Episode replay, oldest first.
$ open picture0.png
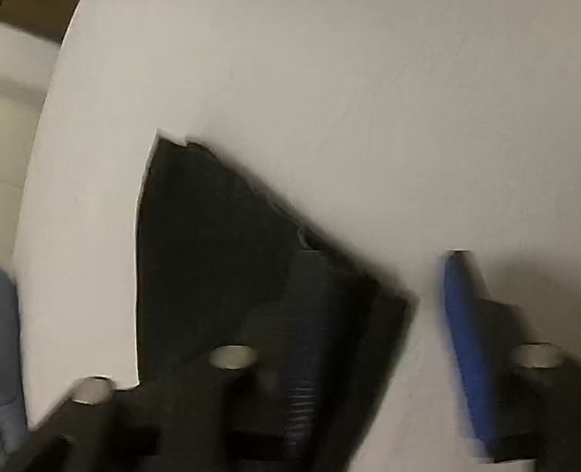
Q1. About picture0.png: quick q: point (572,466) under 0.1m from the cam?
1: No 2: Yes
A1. 2

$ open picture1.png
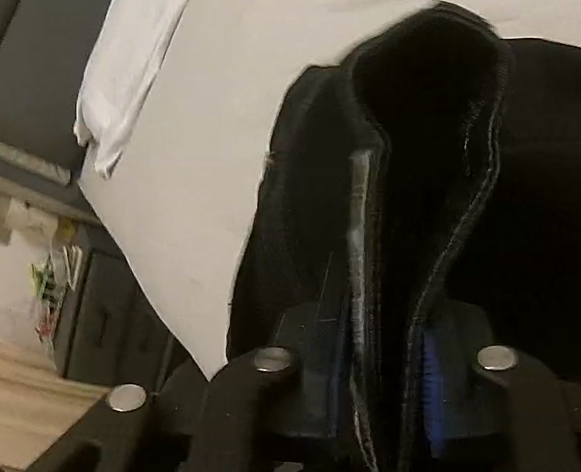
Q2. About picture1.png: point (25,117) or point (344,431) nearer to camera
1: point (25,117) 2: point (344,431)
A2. 2

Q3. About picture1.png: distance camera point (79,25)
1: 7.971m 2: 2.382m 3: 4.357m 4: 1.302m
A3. 4

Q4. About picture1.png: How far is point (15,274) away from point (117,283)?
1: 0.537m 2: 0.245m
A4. 1

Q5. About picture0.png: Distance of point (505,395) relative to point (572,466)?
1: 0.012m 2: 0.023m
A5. 2

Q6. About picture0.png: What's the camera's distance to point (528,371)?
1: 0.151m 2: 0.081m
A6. 2

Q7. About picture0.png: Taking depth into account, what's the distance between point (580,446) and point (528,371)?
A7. 0.022m

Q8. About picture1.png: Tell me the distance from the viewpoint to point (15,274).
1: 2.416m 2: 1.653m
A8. 2

